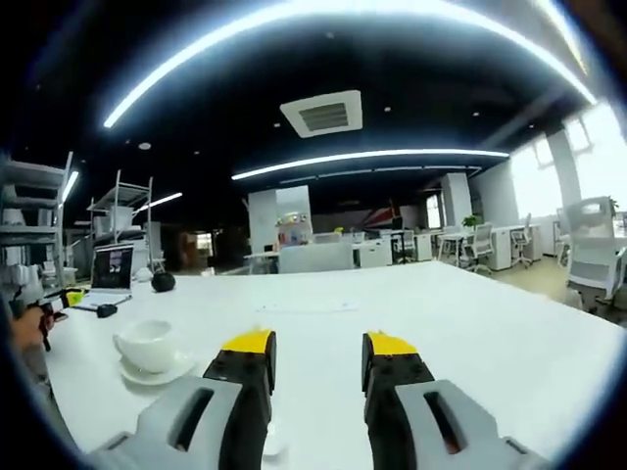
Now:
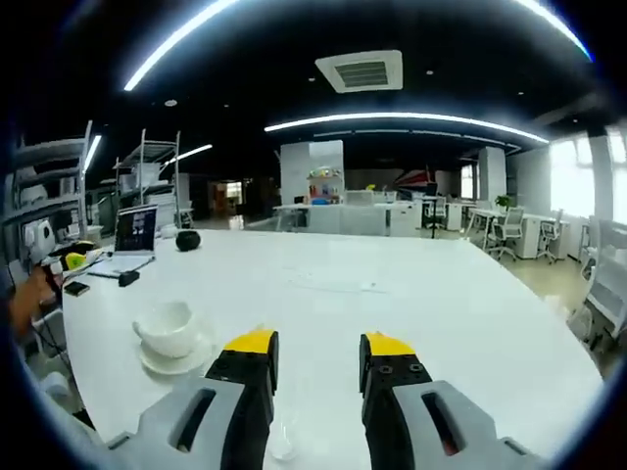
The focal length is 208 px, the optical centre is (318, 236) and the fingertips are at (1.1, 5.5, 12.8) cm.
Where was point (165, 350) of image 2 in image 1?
[145, 361]
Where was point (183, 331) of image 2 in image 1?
[163, 342]
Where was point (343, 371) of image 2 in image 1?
[327, 380]
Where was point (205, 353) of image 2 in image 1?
[184, 370]
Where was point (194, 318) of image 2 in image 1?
[173, 335]
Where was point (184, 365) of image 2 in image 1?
[164, 379]
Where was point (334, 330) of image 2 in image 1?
[314, 346]
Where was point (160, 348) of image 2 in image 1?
[140, 359]
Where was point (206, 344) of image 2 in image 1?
[185, 361]
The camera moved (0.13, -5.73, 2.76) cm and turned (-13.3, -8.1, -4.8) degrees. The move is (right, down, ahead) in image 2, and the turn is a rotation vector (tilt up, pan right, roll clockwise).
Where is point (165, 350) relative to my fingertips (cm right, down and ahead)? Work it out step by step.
Same point in image 1: (145, 361)
Lens distortion: significant, but it mostly cancels in the depth
Without the rotation = (145, 361) rotated by (13.3, 8.1, 4.8) degrees = (196, 284)
Disparity in y = 284 - 350 = -66 px
Pixels from centre = 284 - 236 = 48 px
Depth = (focal length · move down - pixels from centre · move ahead) / disparity = (208 · (-5.73) - 48 · 2.76) / (-66) = (-1191.84 - 132.48) / (-66) = -1324.32 / (-66) = 20.1 cm
Right of the camera ≈ -21.9 cm
Down from the camera ≈ 16.3 cm
Offset = (right, down, depth) - fingertips = (-21.9, 16.3, 20.1) - (1.1, 5.5, 12.8) = (-23.0, 10.8, 7.3) cm
Between the fingers? no
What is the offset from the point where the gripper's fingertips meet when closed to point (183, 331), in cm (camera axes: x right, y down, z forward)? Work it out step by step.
Same point in image 1: (163, 342)
Lens distortion: significant, but it mostly cancels in the depth
Without the rotation = (163, 342) rotated by (13.3, 8.1, 4.8) degrees = (209, 271)
Disparity in y = 271 - 331 = -60 px
Pixels from centre = 271 - 236 = 35 px
Depth = (focal length · move down - pixels from centre · move ahead) / disparity = (208 · (-5.73) - 35 · 2.76) / (-60) = (-1191.84 - 96.6) / (-60) = -1288.44 / (-60) = 21.5 cm
Right of the camera ≈ -18.2 cm
Down from the camera ≈ 12.9 cm
Offset = (right, down, depth) - fingertips = (-18.2, 12.9, 21.5) - (1.1, 5.5, 12.8) = (-19.3, 7.4, 8.7) cm
Between the fingers? no
